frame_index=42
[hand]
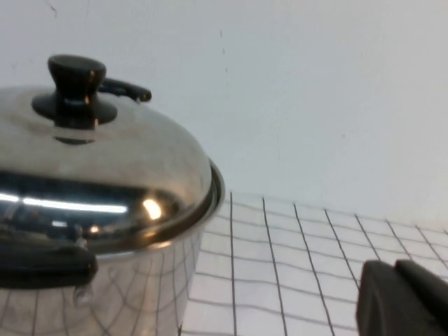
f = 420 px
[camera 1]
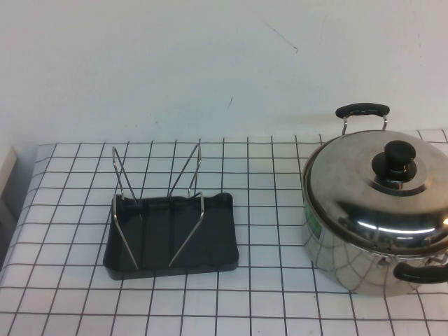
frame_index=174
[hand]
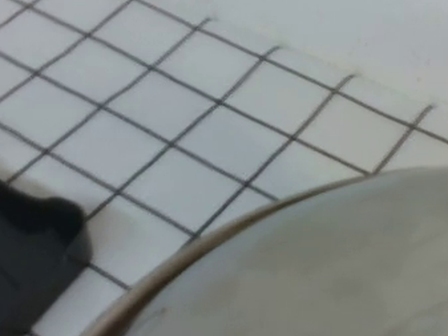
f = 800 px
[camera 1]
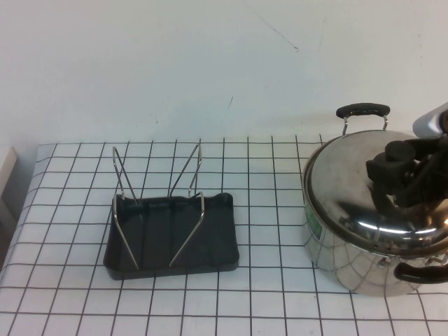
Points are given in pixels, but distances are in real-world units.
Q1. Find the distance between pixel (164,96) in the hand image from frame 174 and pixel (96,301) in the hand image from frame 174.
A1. around 13.3 centimeters

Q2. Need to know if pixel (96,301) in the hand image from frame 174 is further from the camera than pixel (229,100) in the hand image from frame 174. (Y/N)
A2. N

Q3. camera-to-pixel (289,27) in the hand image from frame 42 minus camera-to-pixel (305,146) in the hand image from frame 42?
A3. around -7.7 centimeters

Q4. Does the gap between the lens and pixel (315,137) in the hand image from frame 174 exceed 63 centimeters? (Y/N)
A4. N

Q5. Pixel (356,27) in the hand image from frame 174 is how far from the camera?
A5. around 41.1 centimeters

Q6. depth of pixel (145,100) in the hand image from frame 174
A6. around 43.4 centimeters

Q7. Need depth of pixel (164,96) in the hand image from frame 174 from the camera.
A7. around 43.6 centimeters

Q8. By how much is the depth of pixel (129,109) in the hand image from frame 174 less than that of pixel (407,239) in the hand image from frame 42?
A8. 16.7 centimeters

